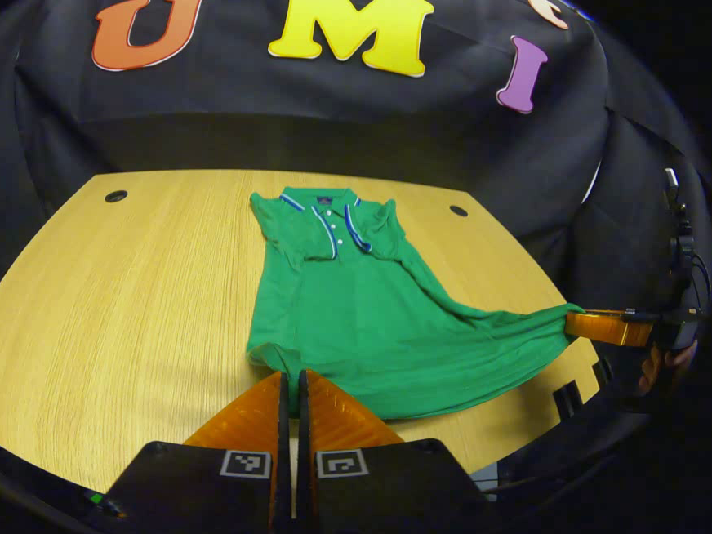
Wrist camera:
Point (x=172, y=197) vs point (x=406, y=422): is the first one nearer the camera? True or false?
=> False
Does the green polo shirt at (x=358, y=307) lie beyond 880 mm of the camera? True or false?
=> False
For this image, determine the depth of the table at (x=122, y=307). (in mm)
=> Approximately 236 mm
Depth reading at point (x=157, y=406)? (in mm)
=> Approximately 173 mm
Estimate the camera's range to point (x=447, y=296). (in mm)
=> Approximately 398 mm
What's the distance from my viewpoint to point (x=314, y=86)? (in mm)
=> Approximately 445 mm
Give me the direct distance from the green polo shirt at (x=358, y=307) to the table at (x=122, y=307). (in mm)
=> Approximately 329 mm
